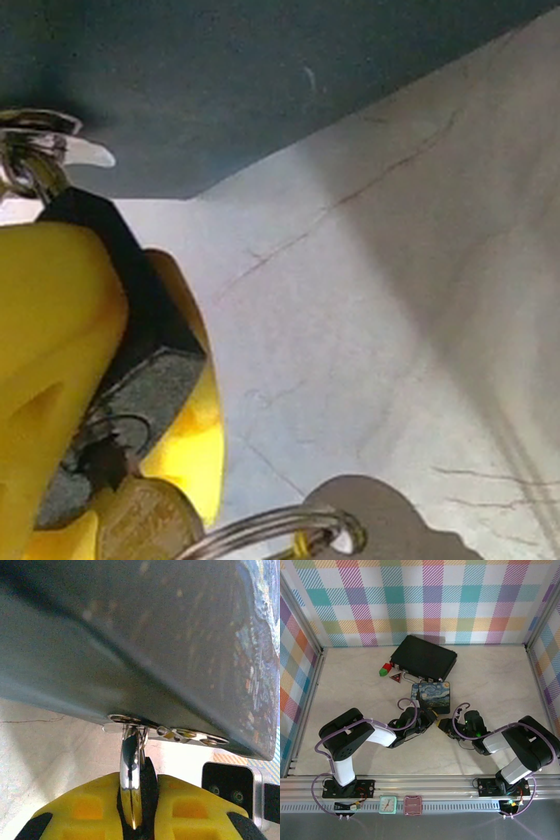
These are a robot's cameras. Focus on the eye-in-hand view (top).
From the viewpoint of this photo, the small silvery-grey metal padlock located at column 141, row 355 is 0.088 meters away.
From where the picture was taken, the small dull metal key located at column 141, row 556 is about 0.094 meters away.
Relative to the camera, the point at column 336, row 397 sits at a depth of 0.147 meters.
